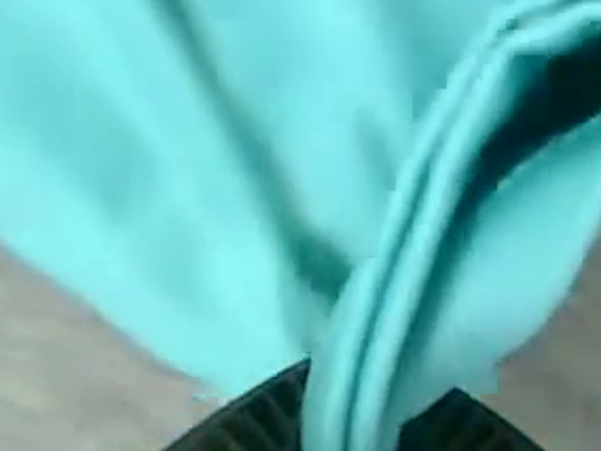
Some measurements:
the surface at (174, 123) distance from lens: 218 mm.
the teal shirt near (140, 34) range from camera: 214 mm.
depth to the surface at (288, 62): 216 mm.
camera distance the surface at (115, 305) minus the surface at (420, 53): 33 mm.
the surface at (202, 81) observed depth: 217 mm.
the teal shirt near (140, 34) to the surface at (115, 305) dist: 69 mm.
the surface at (147, 257) distance from lens: 229 mm.
spatial distance the surface at (174, 123) to the surface at (202, 81): 11 mm.
